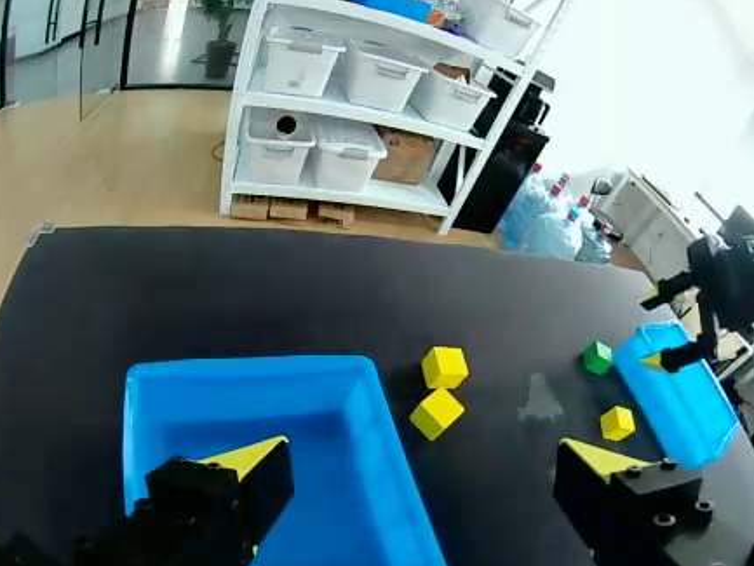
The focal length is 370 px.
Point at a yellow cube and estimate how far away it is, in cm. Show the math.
Location: (437, 408)
Edge pixels: (419, 430), (454, 395)
Size in the image = √((454 − 419)² + (430 − 395)²) = 49 px
Actual size ≈ 4.2 cm
Depth = focal length × actual size / size in the image = 370 × 4.2 / 49 = 31.7 cm
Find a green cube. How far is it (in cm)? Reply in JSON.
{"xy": [598, 356], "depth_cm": 44.6}
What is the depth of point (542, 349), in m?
0.451
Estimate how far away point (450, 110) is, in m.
1.390
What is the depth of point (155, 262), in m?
0.304
